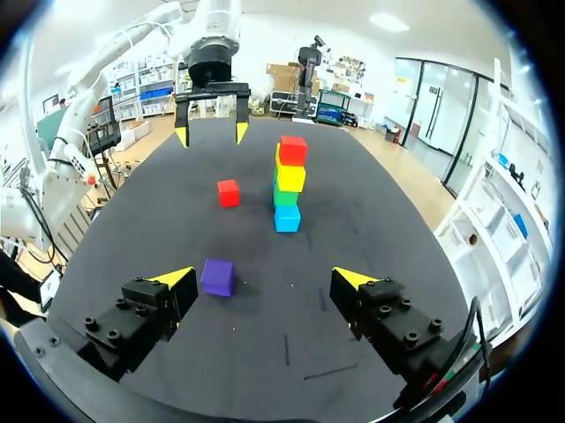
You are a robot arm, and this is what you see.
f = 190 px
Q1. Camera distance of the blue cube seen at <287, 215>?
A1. 252 millimetres

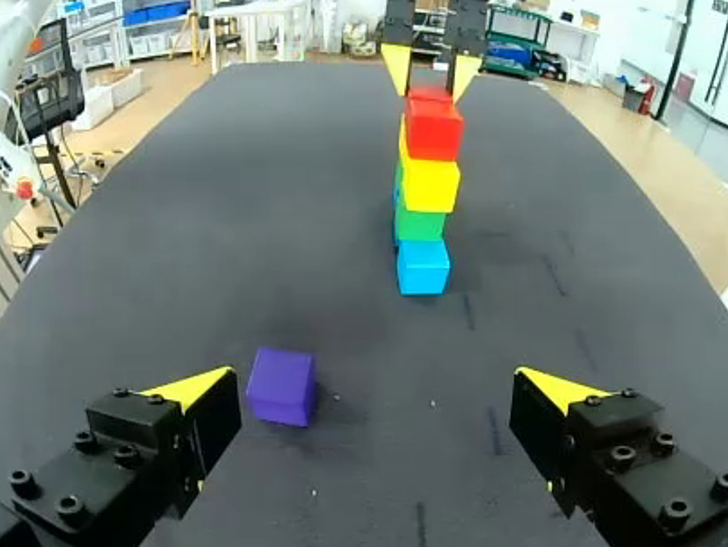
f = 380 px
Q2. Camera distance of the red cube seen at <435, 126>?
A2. 221 millimetres

